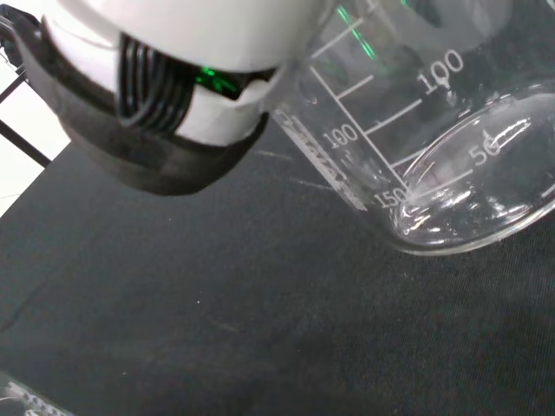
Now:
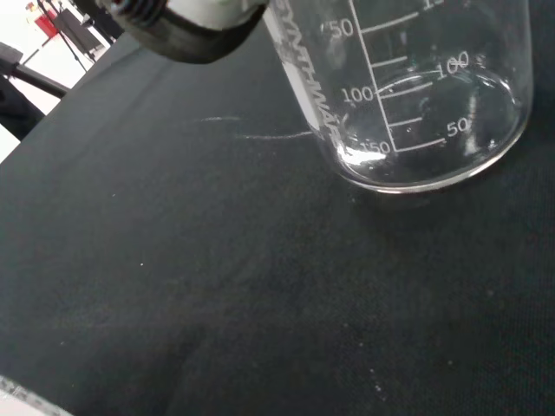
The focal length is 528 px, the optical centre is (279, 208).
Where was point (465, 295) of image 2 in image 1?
[511, 400]
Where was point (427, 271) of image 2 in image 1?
[475, 367]
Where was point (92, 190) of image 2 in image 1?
[148, 210]
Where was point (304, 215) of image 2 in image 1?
[356, 281]
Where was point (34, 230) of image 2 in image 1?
[92, 245]
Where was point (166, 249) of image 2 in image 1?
[222, 290]
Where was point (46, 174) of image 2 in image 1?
[102, 183]
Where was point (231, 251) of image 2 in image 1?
[284, 306]
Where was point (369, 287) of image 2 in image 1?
[419, 373]
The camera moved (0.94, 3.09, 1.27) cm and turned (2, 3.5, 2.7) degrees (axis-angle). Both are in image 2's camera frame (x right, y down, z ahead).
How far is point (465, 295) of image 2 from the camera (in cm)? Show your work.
In image 1: (511, 400)
Lens distortion: small
With the camera's turn undone = (511, 400) rotated by (-2, -3.5, -2.7) degrees = (485, 406)
Disparity in y = 406 − 295 = 111 px
Pixels from centre = 406 − 208 = 198 px
Depth = (focal length × move down − pixels from centre × move ahead) ÷ disparity = (528 × 3.09 − 198 × 1.27) ÷ 111 = (1631.52 − 251.46) ÷ 111 = 1380.06 ÷ 111 = 12.4 cm
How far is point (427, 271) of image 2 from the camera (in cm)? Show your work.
In image 1: (475, 367)
Lens distortion: small
With the camera's turn undone = (475, 367) rotated by (-2, -3.5, -2.7) degrees = (449, 375)
Disparity in y = 375 − 271 = 104 px
Pixels from centre = 375 − 208 = 167 px
Depth = (focal length × move down − pixels from centre × move ahead) ÷ disparity = (528 × 3.09 − 167 × 1.27) ÷ 104 = (1631.52 − 212.09) ÷ 104 = 1419.43 ÷ 104 = 13.6 cm
